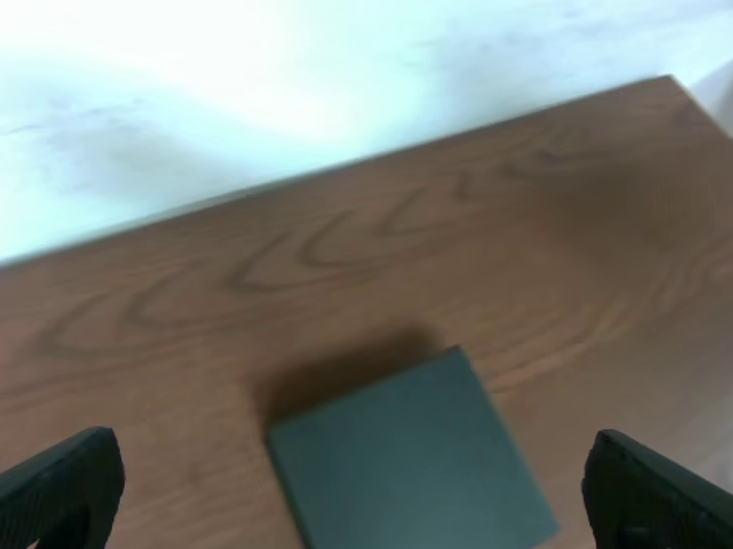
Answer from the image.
the surface at (434, 86) to the surface at (392, 479) depth separation (centimeters): 22.6
nearer the camera, the surface at (173, 226) or the surface at (59, 395): surface at (59, 395)
distance to the surface at (704, 47) minus distance to the surface at (643, 19) (centimeters): 17.0
the surface at (327, 316) distance to camera (centimeters): 57.7
